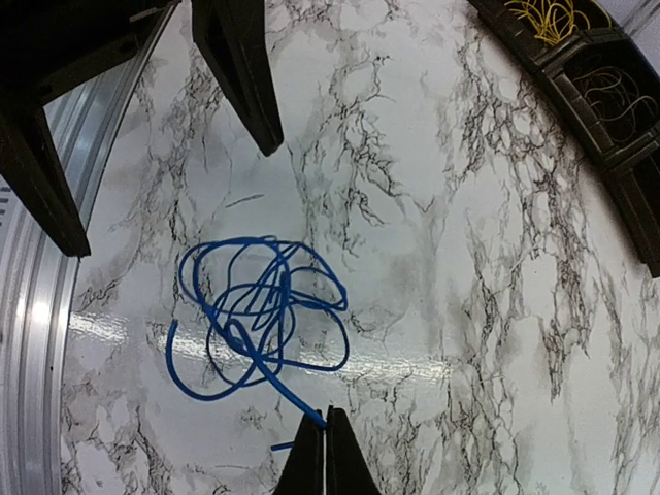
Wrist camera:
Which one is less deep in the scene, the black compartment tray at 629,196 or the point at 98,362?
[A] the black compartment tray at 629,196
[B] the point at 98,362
[B] the point at 98,362
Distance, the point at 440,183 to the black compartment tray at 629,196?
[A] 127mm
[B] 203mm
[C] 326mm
[B] 203mm
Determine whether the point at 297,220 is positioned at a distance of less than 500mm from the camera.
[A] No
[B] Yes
[B] Yes
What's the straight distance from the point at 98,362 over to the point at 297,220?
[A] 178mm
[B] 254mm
[A] 178mm
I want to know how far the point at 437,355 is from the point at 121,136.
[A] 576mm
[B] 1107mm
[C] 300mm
[C] 300mm
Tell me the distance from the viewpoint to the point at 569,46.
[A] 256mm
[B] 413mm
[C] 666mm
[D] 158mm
[A] 256mm
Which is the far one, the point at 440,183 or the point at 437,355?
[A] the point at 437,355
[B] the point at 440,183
[B] the point at 440,183
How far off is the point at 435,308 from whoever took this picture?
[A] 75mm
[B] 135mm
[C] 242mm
[C] 242mm
